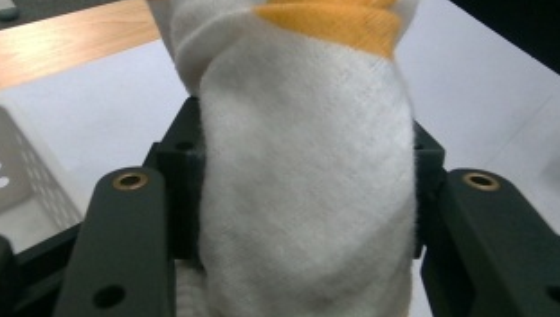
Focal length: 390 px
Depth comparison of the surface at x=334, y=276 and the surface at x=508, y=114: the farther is the surface at x=508, y=114.
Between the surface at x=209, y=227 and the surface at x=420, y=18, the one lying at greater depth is the surface at x=420, y=18.
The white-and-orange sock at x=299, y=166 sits 2.8 inches from the camera.
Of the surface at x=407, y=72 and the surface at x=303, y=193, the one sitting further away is the surface at x=407, y=72.
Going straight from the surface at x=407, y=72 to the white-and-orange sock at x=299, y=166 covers 16.7 inches.
